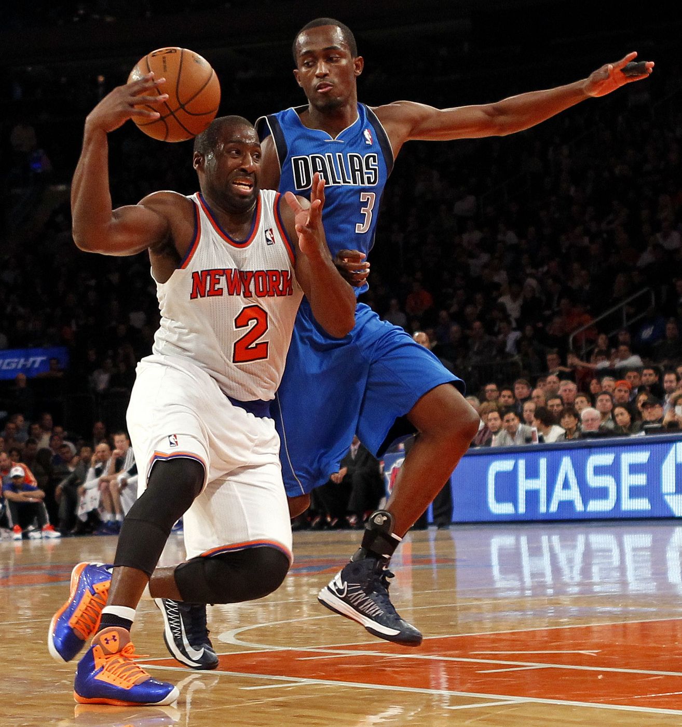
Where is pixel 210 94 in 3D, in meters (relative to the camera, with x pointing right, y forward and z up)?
(-0.48, 4.46, 1.00)

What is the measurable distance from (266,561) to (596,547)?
598cm

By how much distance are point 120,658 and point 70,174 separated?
23.7 m

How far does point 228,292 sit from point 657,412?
916cm

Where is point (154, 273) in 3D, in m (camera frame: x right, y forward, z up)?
(-0.64, 4.11, 0.31)

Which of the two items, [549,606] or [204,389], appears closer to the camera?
[204,389]

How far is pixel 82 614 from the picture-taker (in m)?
3.71

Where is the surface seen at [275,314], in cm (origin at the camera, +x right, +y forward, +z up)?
(-22, 414, 17)

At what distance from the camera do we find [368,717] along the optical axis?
306cm

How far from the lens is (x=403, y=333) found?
15.5 ft

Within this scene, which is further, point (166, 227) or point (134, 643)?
point (134, 643)

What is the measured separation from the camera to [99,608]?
148 inches

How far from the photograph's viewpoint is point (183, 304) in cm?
401

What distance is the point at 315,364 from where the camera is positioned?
4.65 m

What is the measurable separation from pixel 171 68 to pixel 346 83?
736 millimetres

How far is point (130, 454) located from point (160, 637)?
11214 mm

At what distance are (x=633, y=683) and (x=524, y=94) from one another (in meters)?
2.73

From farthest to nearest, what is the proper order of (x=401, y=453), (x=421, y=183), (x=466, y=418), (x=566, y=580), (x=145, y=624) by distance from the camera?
(x=421, y=183), (x=401, y=453), (x=566, y=580), (x=145, y=624), (x=466, y=418)

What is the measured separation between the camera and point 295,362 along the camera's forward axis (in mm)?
4656

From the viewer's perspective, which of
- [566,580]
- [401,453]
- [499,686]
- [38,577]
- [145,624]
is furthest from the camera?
[401,453]

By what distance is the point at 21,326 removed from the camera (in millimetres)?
21891

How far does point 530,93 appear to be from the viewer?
5.11m
